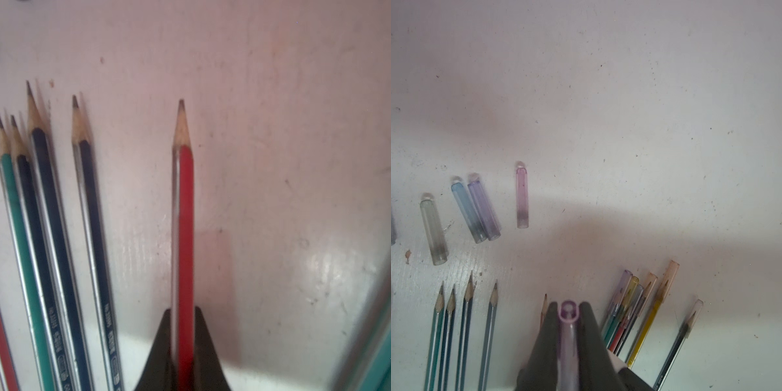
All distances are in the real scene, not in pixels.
Please give distance of point (776, 371) from point (743, 188). Round it.
34 cm

Work out how far point (776, 371) is from the camera's viewpoint. Round it.
41 cm

Tell me if point (743, 188) is farther away than point (642, 181).
yes

Which is at a greater distance from the camera, point (521, 61) or point (609, 95)?
point (609, 95)

Find the depth of point (741, 71). Round it.
26 cm

So how far away from us is point (644, 281) in this picture? Round it.
26 cm

How far is point (741, 71) located from point (609, 95)? Round it.
17 cm

